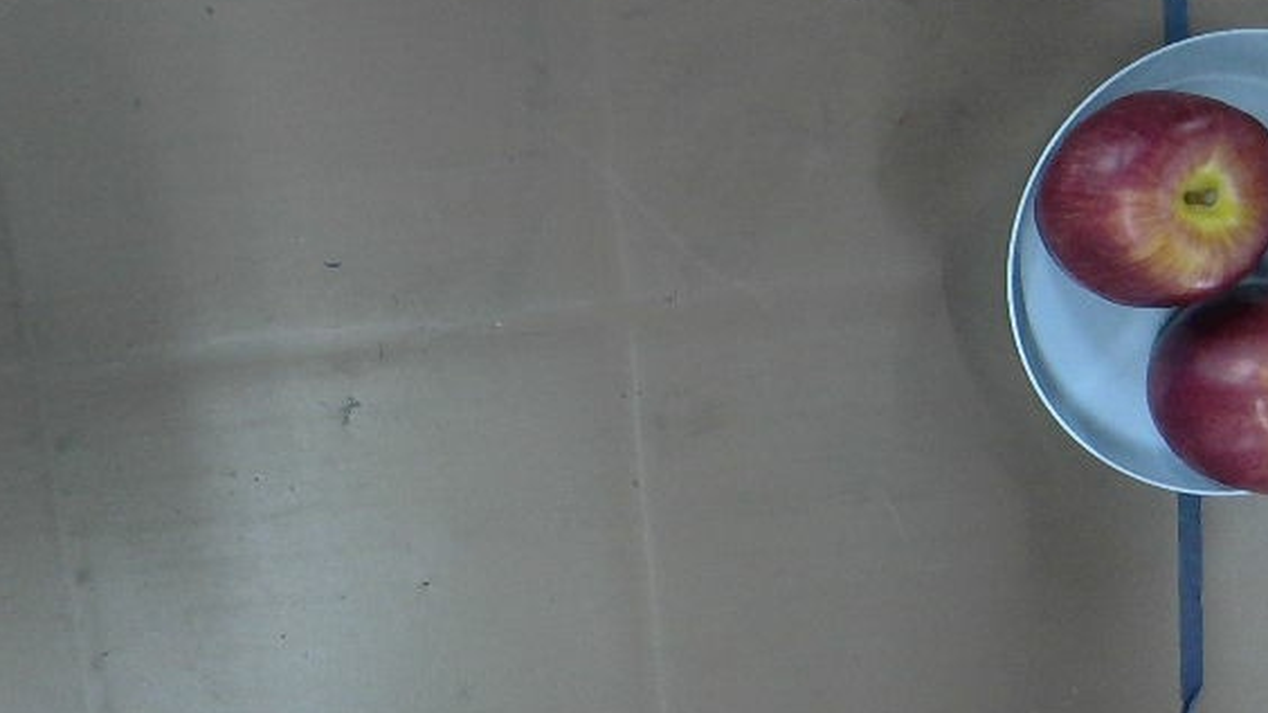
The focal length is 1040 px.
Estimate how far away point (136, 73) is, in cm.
42.5
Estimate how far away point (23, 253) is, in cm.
43.5
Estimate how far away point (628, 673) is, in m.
0.458
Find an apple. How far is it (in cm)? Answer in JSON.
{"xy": [1154, 208], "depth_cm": 35.8}
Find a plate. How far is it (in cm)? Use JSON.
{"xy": [1084, 347], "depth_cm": 43.0}
